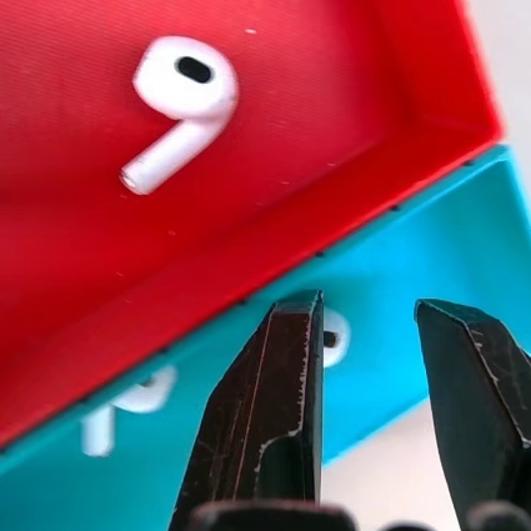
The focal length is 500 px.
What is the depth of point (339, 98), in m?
0.11
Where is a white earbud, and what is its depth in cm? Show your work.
Position in the image: (178, 106)
Endpoints: (175, 173), (191, 39)
Span in pixels = √((191 − 175)² + (173 − 39)²) = 135 px
Real span ≈ 2.6 cm
Distance = focal length × real span ÷ span in pixels = 500 × 2.6 ÷ 135 = 9.6 cm
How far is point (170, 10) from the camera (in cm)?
9.6
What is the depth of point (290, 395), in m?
0.07
